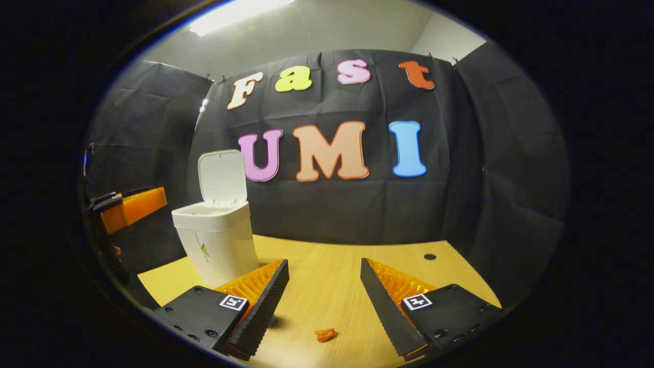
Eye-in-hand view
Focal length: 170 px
The z-distance from the camera to point <316, 165> is 31.6 in.
Along the camera's viewing axis, the bin at <216, 240> is 13.4 in out.
In camera coordinates, point <340, 253> has a depth of 27.8 in.
The camera is separated from point <393, 197> by 28.6 in.
The depth of point <308, 300> is 15.2 in.
From the viewpoint of this photo, point <329, 102> is 28.9 in away.
Looking through the camera, point <320, 152> is about 31.0 in away.
